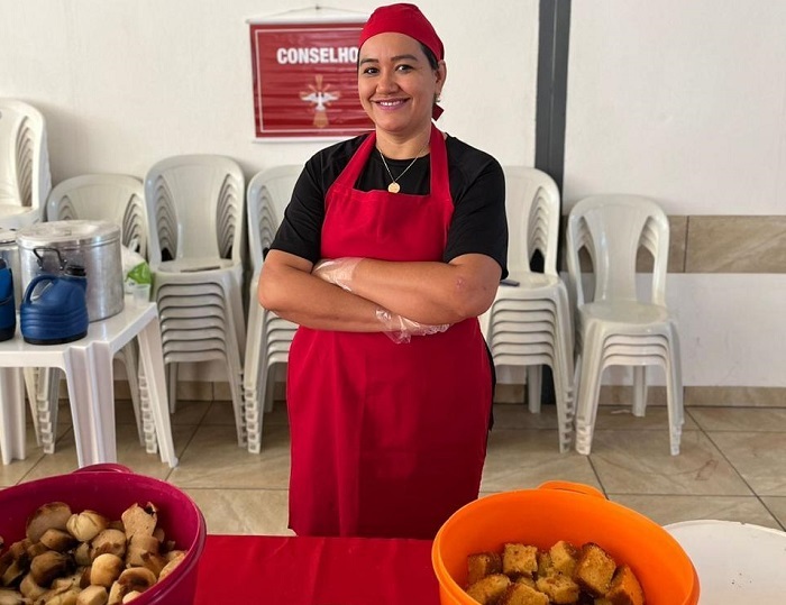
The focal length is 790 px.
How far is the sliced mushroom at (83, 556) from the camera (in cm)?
97.9
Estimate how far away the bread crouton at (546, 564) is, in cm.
103.8
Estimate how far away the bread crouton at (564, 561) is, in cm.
102.7
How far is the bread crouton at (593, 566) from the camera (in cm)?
99.5
